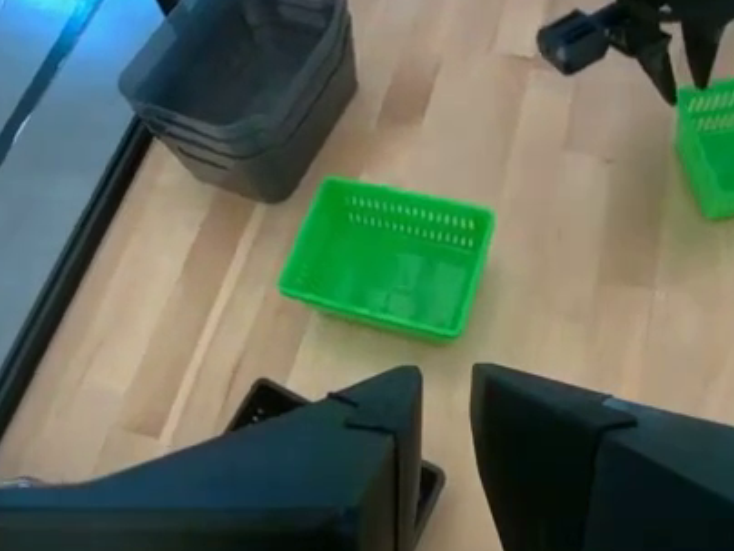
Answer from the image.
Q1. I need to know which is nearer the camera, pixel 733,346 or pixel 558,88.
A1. pixel 733,346

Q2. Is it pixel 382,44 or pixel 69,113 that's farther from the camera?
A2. pixel 69,113

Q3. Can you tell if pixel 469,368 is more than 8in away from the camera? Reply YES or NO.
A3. YES

